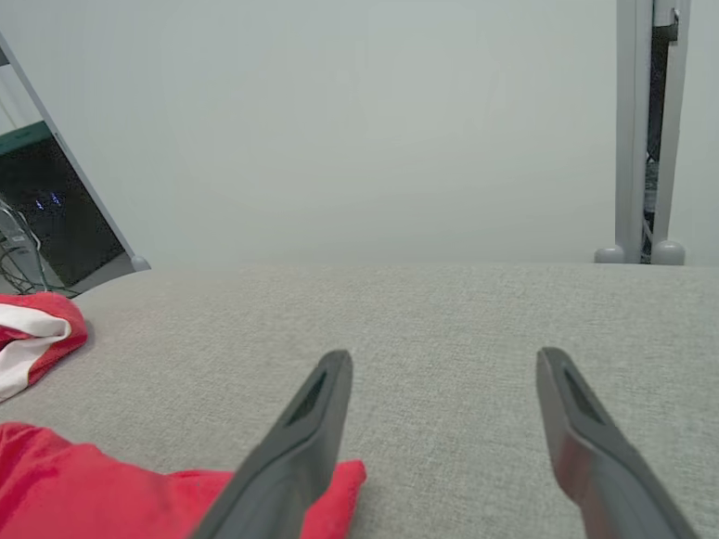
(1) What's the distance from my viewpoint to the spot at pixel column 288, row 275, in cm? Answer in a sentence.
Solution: The depth of the spot at pixel column 288, row 275 is 45.9 cm.
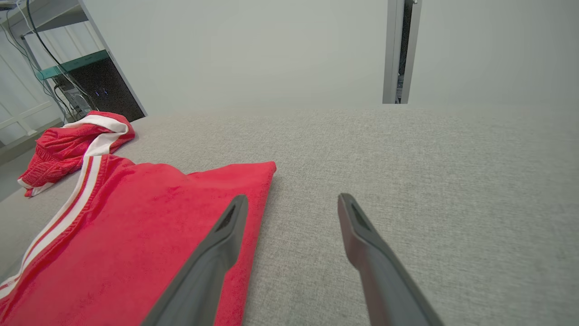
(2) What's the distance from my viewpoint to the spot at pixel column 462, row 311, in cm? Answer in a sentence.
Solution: The depth of the spot at pixel column 462, row 311 is 11.7 cm.
